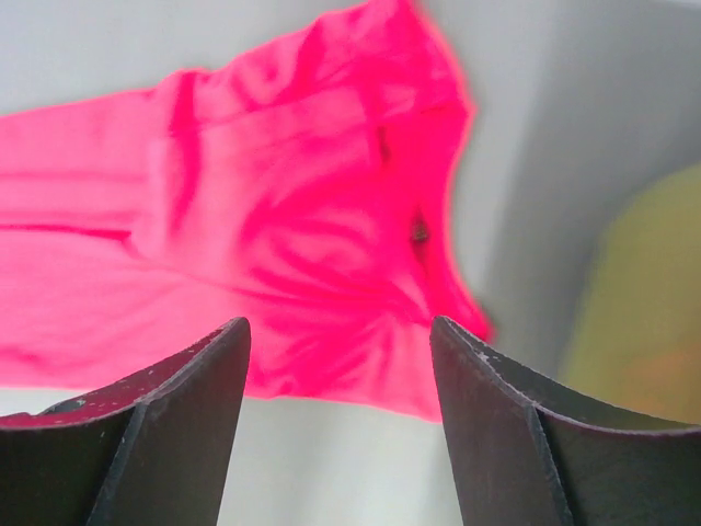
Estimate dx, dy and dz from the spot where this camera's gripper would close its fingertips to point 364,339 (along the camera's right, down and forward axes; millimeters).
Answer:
(13, 27, 128)

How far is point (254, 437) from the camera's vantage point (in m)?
0.300

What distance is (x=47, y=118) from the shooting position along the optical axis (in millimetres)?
299

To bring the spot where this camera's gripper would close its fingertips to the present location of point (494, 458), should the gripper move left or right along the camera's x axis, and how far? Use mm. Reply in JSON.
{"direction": "right", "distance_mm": 33}

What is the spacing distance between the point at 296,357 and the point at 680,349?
0.682 ft

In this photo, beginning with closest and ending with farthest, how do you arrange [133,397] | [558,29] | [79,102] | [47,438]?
[47,438]
[133,397]
[558,29]
[79,102]

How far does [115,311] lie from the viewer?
30.6 cm

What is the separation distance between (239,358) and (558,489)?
0.311 ft

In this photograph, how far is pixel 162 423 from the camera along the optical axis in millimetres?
77

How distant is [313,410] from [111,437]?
0.243 meters

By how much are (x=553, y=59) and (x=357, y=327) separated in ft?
0.657

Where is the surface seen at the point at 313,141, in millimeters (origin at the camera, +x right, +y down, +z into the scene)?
(-23, -78, 268)

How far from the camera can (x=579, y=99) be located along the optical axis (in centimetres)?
25.2

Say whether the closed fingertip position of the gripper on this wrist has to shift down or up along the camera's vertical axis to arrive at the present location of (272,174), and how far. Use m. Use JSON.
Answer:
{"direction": "up", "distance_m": 0.079}

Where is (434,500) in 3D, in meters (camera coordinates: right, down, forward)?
(0.056, 0.156, 0.284)

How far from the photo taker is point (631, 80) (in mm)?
247

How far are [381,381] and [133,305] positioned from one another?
183 millimetres

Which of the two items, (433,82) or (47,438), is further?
(433,82)

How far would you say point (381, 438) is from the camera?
0.939 ft

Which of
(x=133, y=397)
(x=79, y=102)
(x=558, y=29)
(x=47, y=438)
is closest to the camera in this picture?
(x=47, y=438)

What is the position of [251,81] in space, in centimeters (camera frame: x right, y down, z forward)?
(-6.4, -11.9, 27.4)

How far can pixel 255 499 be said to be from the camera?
303 millimetres

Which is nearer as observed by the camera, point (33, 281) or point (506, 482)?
point (506, 482)

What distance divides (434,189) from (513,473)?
207 mm

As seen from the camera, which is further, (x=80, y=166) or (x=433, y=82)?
(x=80, y=166)

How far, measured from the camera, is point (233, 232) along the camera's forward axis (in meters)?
0.286

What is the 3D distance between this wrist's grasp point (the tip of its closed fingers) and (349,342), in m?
0.132
